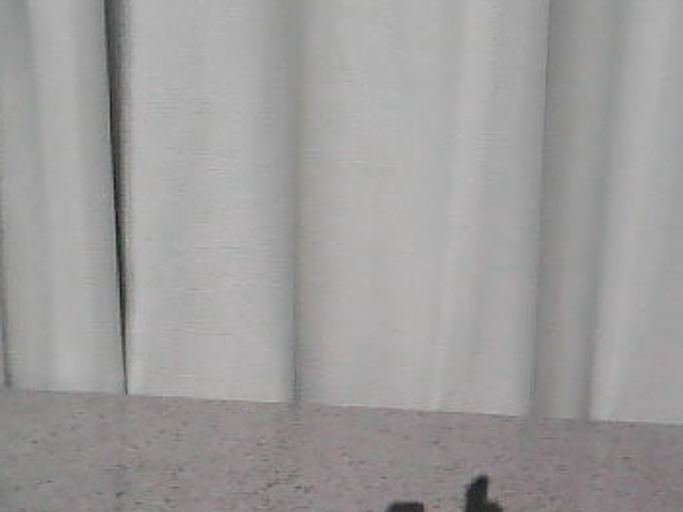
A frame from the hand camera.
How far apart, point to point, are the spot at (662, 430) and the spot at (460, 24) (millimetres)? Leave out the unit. 294
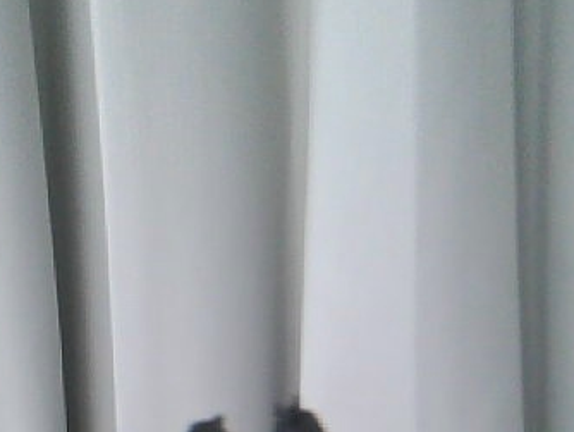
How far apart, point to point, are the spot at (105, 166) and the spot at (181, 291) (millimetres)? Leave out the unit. 83
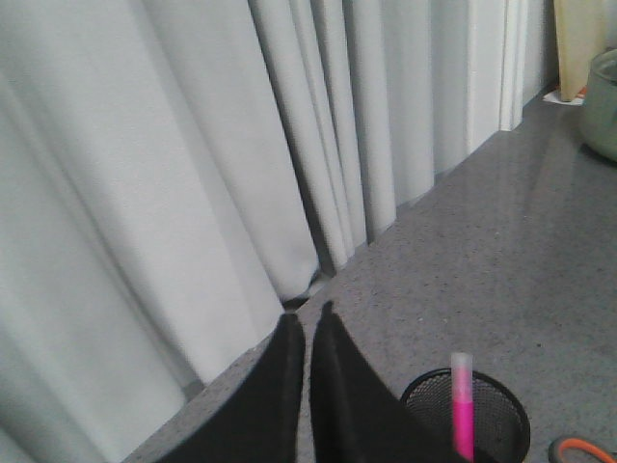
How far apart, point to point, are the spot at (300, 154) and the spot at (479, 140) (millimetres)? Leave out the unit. 471
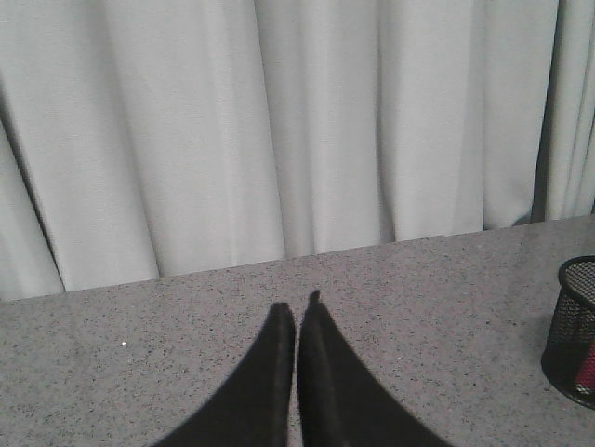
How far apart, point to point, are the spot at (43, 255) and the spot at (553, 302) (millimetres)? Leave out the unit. 564
